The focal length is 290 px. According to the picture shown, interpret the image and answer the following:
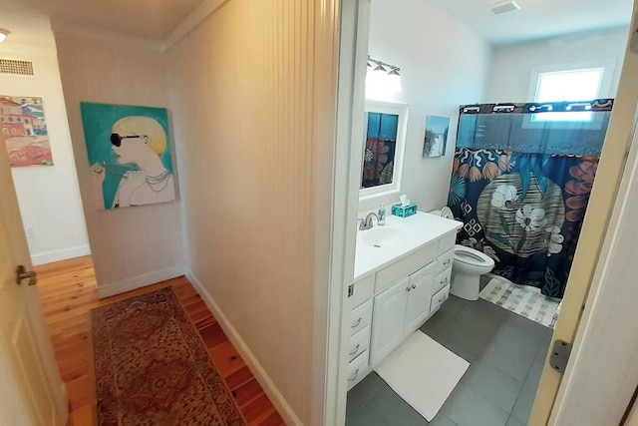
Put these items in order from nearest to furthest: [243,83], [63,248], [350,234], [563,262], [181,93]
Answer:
[350,234] < [243,83] < [181,93] < [563,262] < [63,248]

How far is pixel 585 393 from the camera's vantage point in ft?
1.83

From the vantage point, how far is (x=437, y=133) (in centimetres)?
278

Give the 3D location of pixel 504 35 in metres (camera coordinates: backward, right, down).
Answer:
(-2.94, 1.92, -1.83)

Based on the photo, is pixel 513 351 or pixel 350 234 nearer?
pixel 350 234

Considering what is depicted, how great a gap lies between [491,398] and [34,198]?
437 cm

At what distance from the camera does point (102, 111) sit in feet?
7.44

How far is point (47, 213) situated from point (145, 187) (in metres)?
1.47

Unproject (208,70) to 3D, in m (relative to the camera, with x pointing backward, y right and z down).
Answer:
(-1.81, -0.70, -0.90)

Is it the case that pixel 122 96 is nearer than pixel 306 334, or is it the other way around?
pixel 306 334

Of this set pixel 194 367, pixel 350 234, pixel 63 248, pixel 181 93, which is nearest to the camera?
pixel 350 234

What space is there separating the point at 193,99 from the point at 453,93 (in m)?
2.40

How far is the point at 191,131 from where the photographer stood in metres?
2.23

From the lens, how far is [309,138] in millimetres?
1110

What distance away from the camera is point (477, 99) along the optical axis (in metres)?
3.25

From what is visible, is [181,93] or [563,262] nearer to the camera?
[181,93]

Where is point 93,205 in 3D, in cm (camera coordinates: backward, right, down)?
(-239, -189, -7)

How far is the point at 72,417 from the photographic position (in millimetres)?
1571

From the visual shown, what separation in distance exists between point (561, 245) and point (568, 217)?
10.8 inches

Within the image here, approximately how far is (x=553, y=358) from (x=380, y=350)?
136cm

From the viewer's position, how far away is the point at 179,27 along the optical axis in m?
2.04

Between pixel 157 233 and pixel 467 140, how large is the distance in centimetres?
334

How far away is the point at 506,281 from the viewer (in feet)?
10.0
